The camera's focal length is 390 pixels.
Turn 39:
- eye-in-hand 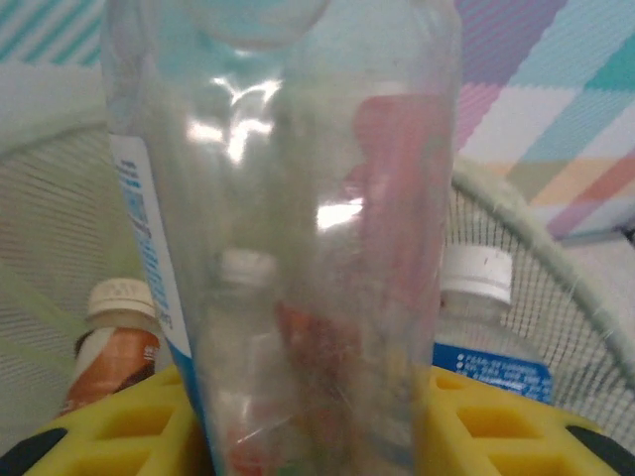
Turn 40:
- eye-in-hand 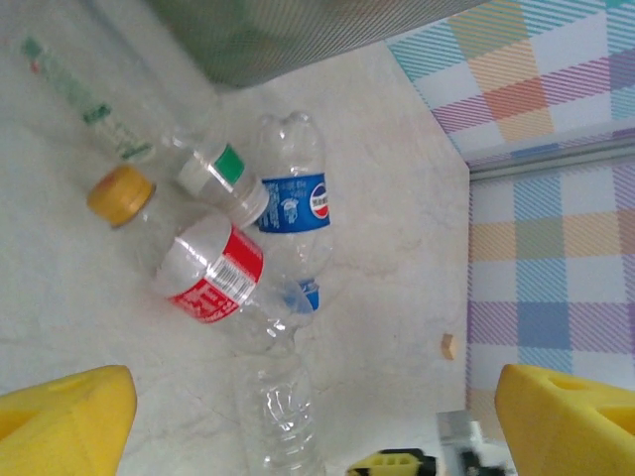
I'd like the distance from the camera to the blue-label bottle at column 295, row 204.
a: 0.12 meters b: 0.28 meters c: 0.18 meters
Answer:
b
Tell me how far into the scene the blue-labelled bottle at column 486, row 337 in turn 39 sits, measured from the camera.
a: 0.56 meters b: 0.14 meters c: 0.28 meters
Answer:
b
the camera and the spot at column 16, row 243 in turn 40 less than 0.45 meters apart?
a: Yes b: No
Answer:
a
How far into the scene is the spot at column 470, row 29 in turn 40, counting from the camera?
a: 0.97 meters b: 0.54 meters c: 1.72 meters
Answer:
b
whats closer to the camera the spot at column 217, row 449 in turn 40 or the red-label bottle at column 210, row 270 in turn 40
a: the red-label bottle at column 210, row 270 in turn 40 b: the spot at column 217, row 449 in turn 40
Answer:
a
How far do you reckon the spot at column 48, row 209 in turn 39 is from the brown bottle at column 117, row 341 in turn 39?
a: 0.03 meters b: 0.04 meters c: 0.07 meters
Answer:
c
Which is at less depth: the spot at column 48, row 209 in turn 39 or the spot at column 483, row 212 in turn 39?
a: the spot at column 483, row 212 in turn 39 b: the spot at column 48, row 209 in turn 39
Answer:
b
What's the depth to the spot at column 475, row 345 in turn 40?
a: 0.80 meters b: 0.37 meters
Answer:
a
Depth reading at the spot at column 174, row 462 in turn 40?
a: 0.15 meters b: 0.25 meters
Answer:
b
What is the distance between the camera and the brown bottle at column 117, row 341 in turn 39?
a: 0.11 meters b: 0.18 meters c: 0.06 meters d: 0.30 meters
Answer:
b
